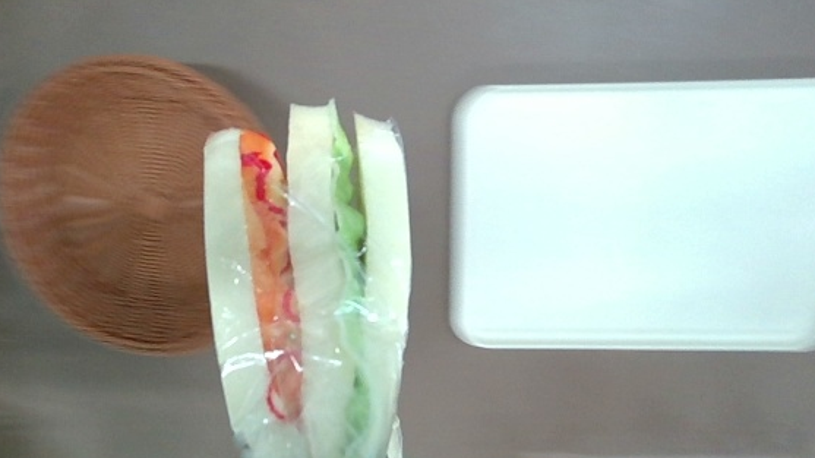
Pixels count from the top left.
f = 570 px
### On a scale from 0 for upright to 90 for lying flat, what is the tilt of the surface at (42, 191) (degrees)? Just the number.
44

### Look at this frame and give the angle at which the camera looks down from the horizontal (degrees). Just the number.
76

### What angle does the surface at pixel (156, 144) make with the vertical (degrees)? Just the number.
88

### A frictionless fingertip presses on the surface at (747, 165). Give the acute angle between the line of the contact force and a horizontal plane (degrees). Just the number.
90

